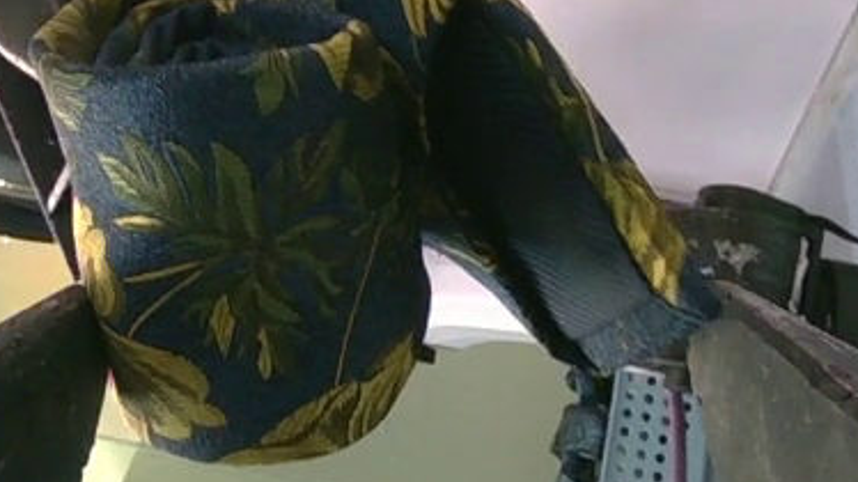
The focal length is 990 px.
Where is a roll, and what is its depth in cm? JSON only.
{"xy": [246, 205], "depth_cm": 12.5}
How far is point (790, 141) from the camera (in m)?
0.763
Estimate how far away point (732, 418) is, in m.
0.128
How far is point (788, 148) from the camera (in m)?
0.769
